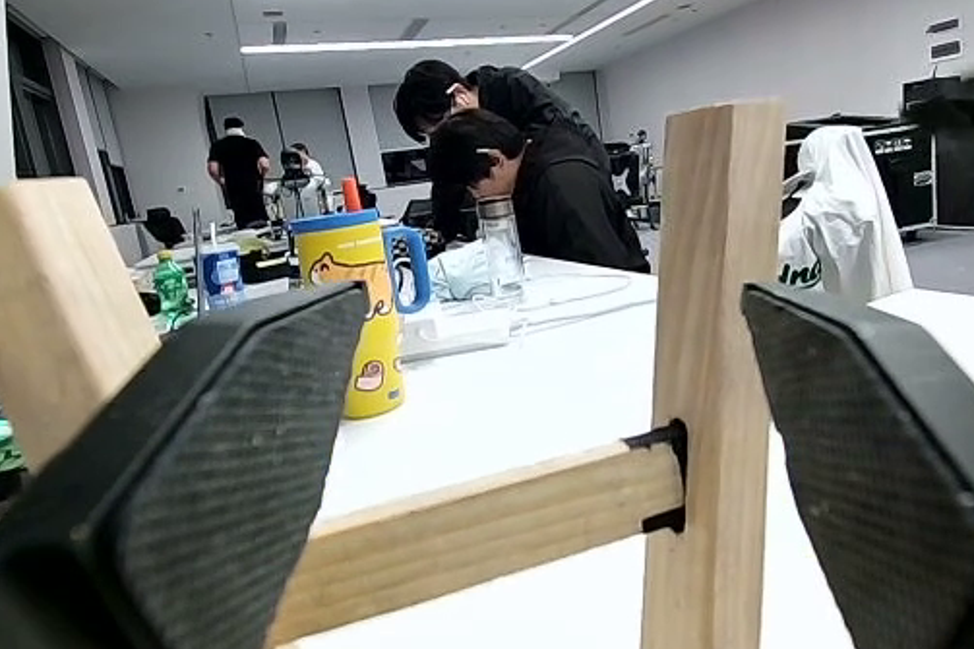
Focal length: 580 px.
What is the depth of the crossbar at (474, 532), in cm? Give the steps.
True span ≈ 2.4 cm
Endpoints: (461, 487), (488, 580)
Apparent span = sqrt((488 - 461)^2 + (580 - 487)^2) = 97 px
Depth = focal length * true span / apparent span = 580 * 2.4 / 97 = 14.4 cm
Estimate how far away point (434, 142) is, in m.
1.526
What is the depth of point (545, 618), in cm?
29.9
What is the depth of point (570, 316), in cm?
85.0
